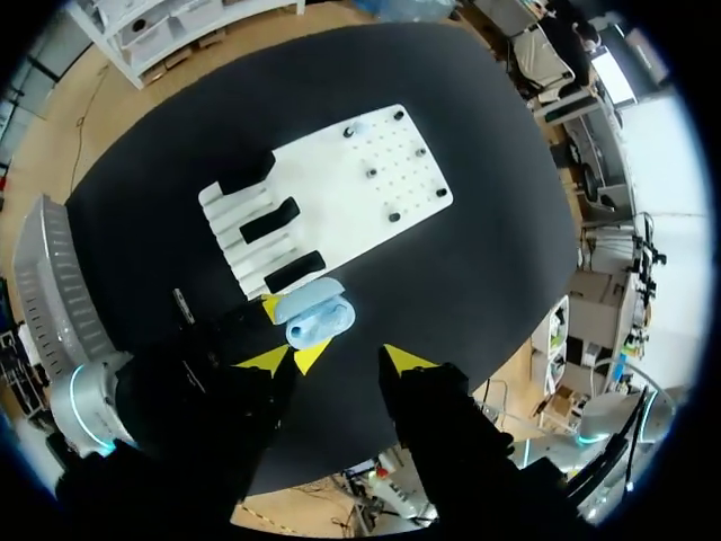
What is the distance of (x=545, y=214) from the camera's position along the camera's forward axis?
1.164ft

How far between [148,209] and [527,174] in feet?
2.069

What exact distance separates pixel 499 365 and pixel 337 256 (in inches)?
14.44

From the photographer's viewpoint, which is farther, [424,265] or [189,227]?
[424,265]

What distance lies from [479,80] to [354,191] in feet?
1.220

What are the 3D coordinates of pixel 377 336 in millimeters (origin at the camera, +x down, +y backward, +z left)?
(95, -297, -41)

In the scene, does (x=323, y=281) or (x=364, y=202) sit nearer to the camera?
(x=323, y=281)

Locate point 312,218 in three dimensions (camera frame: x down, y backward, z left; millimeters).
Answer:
(-51, -265, 38)

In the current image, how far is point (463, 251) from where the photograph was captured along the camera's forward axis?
0.314 metres

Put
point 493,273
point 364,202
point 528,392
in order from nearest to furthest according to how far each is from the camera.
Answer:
1. point 364,202
2. point 493,273
3. point 528,392

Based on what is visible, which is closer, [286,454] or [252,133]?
[252,133]

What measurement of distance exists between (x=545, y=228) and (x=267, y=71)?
0.567m

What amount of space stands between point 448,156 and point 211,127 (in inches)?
13.05

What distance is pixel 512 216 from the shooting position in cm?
33.1

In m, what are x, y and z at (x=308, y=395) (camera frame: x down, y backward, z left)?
(0.177, -0.282, 0.051)

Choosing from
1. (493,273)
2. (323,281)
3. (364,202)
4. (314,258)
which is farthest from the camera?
(493,273)

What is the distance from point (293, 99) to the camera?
25.4 cm

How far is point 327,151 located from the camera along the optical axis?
0.262 m

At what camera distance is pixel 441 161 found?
0.297m

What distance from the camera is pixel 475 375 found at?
0.338m

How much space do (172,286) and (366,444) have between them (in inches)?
14.54

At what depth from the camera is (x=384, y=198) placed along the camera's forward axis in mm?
280

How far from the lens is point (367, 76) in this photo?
0.880ft
